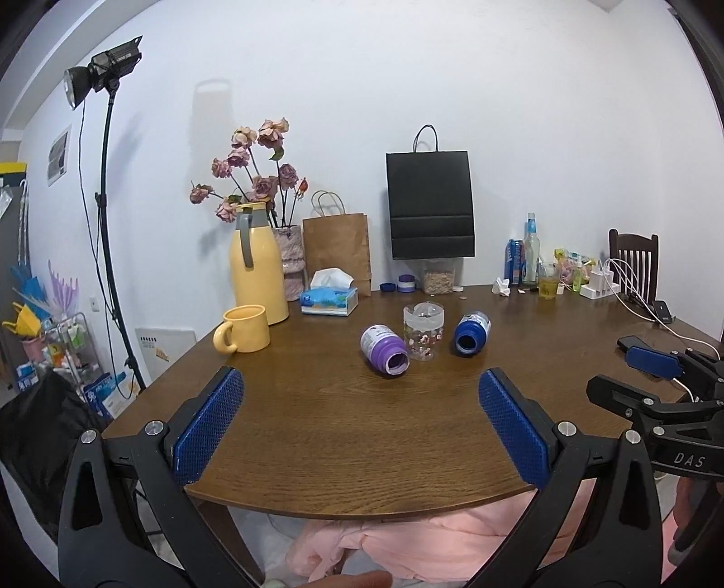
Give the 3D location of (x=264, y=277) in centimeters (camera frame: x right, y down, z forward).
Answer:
(-22.8, -2.8, 65.0)

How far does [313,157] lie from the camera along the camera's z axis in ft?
2.811

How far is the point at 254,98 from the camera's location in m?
0.799

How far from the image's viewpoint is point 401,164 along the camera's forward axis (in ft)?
2.457

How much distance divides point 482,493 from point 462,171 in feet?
2.551

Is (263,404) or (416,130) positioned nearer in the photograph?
(263,404)

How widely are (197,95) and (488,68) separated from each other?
45.08 inches

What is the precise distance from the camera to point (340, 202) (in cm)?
89.5

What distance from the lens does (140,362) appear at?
110.5 cm

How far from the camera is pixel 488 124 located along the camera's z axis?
79.2 centimetres

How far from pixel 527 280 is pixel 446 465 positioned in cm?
84.6

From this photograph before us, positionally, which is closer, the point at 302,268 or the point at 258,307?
the point at 258,307

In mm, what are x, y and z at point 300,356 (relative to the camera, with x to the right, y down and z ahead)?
(-112, 130, 517)

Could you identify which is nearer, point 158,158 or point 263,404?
point 263,404

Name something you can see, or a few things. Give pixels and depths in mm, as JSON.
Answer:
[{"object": "tissue box", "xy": [330, 299], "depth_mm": 717}, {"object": "yellow mug", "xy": [244, 334], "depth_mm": 523}, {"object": "blue bottle", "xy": [472, 334], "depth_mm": 451}, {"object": "purple bottle", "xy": [385, 349], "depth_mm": 420}, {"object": "brown table", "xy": [362, 429], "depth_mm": 318}]

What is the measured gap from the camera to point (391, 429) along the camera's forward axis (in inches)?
12.36

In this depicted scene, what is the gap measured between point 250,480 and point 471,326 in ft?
1.364

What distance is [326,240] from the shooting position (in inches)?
34.49
